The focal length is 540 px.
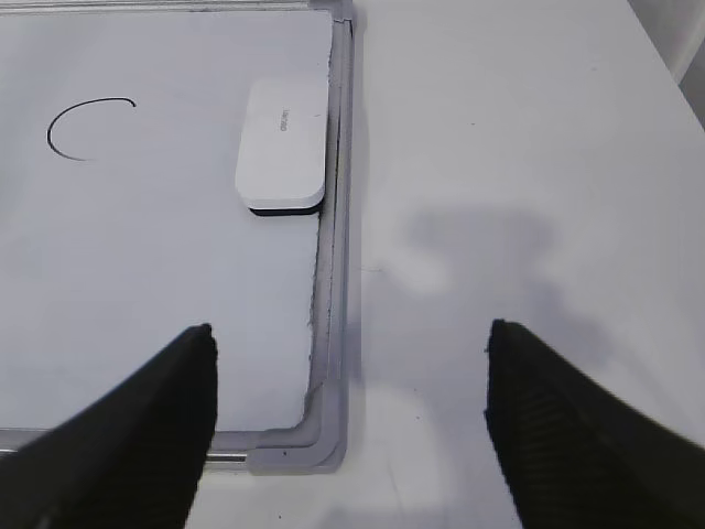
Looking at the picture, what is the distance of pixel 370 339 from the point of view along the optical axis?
32.5 centimetres

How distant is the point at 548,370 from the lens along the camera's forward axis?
0.094m

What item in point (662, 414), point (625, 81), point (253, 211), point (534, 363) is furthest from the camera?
point (625, 81)

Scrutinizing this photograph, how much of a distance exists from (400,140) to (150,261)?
204 millimetres

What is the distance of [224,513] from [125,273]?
0.533ft

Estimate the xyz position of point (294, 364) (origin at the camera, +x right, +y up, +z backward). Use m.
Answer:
(-0.034, -0.068, -0.306)

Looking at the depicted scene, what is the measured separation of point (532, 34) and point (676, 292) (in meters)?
0.274

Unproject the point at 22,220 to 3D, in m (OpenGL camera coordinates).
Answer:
(-0.230, 0.016, -0.377)

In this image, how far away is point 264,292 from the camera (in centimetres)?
33.6

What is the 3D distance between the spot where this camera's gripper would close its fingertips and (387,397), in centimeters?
19.4

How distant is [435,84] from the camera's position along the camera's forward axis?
1.508 feet

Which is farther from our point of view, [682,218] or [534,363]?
[682,218]

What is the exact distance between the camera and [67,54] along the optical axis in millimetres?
488

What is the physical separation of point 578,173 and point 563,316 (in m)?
0.123

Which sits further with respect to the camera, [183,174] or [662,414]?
[183,174]

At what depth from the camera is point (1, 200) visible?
1.276ft

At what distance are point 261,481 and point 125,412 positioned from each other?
21.7 cm

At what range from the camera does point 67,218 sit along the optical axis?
0.378m

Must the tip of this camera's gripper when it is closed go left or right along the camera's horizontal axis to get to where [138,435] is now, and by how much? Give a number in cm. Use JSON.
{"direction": "left", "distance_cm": 3.1}

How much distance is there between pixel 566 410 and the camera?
84 millimetres

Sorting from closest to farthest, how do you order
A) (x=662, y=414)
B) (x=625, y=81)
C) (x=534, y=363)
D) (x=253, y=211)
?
1. (x=534, y=363)
2. (x=662, y=414)
3. (x=253, y=211)
4. (x=625, y=81)

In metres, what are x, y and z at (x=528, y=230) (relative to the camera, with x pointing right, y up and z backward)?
(0.118, 0.009, -0.369)

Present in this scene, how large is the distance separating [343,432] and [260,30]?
1.232 ft

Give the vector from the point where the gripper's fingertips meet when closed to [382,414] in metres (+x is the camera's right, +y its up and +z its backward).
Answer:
(0.016, -0.069, -0.178)

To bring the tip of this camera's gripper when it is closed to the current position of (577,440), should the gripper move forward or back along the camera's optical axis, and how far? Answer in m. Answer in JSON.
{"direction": "back", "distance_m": 0.042}

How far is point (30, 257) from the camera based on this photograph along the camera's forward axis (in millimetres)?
359

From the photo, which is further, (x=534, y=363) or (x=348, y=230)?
(x=348, y=230)
